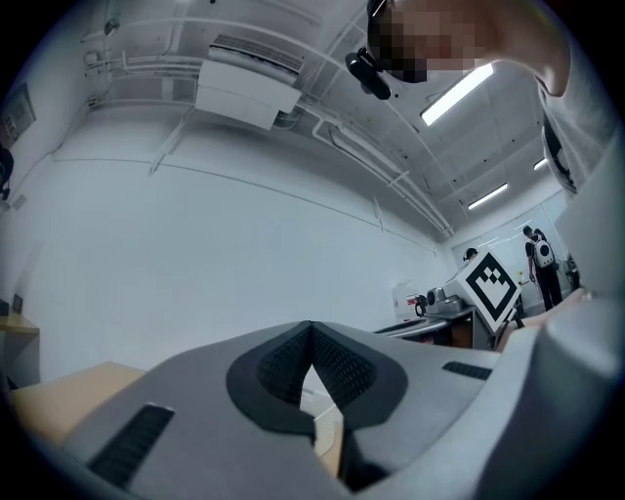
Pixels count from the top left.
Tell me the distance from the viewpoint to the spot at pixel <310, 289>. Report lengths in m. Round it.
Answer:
About 1.1 m.
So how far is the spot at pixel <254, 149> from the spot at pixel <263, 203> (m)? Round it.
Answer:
Roughly 0.8 m in a straight line.
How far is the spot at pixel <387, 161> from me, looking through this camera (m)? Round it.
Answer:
1.7 m.
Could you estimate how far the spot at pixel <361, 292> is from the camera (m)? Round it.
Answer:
About 1.4 m.
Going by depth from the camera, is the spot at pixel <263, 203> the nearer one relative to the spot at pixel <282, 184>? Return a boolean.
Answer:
True
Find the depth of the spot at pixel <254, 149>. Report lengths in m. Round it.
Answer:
Somewhere near 1.4 m.
